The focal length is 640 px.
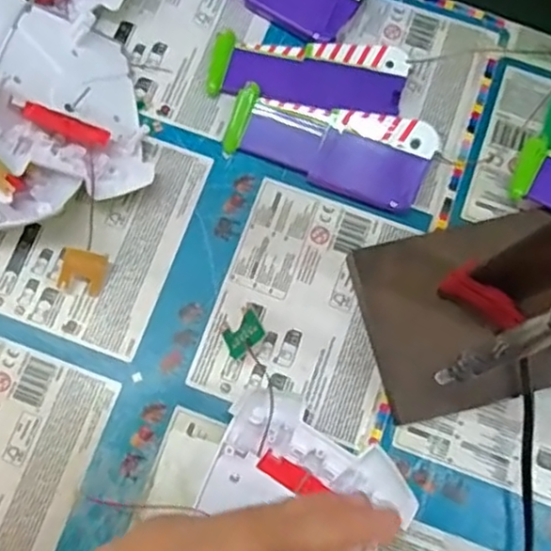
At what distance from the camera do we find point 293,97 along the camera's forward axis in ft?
1.292

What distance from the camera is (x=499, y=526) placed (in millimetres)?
359

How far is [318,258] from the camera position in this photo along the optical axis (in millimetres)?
384

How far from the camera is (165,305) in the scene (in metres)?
0.369

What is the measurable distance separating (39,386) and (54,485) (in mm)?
55

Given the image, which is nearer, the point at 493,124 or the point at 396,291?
the point at 396,291

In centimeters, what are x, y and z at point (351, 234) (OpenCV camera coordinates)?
(4.4, -2.4, 38.9)

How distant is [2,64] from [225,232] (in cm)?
15.6

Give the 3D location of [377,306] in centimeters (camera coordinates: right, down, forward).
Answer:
(5.6, 1.8, 37.0)

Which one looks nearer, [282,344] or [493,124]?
[282,344]

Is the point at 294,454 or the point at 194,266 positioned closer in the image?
the point at 294,454

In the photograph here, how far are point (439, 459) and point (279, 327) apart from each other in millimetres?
113

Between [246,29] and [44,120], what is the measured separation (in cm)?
14.9

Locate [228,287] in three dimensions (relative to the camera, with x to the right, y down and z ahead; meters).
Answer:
(-0.029, 0.007, 0.375)

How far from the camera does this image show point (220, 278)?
1.232 ft

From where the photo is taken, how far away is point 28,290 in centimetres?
36.3

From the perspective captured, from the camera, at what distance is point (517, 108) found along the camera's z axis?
414 millimetres

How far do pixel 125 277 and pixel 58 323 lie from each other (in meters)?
0.047

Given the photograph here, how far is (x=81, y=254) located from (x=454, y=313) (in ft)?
0.700

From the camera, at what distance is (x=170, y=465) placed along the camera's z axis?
0.348 metres

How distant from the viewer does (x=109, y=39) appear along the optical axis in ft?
1.280
